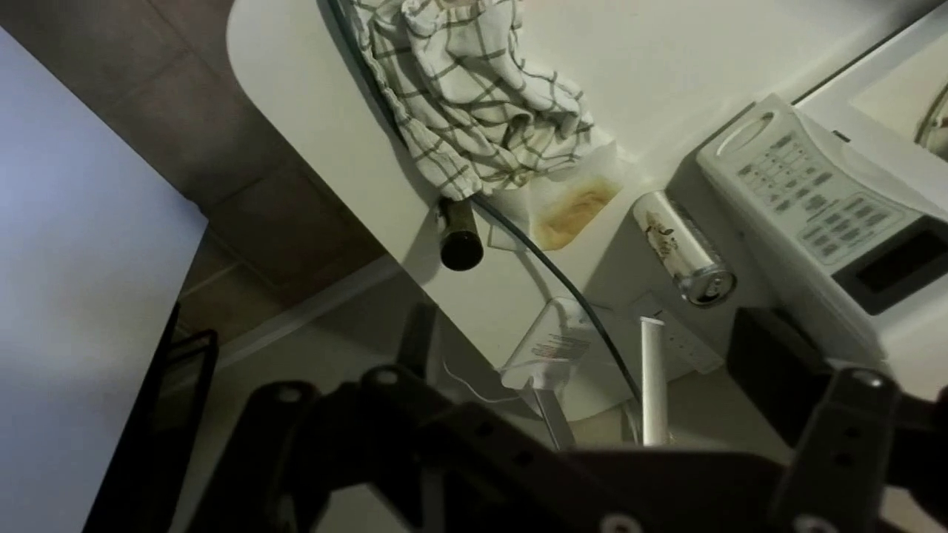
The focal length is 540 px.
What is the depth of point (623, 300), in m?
0.77
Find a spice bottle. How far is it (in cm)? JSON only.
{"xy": [460, 236], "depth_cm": 55.2}
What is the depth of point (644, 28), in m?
0.53
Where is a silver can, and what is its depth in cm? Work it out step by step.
Position in the image: (682, 248)
Endpoints: (662, 263), (702, 233)
Size in pixels = √((702 − 662)² + (263 − 233)²) = 50 px
Actual size ≈ 5.2 cm
Distance = focal length × actual size / size in pixels = 540 × 5.2 / 50 = 56.2 cm
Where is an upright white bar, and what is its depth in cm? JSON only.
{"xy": [655, 381], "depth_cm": 59.7}
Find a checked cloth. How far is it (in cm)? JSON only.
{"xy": [482, 96], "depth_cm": 49.2}
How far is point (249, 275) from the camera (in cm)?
151.1
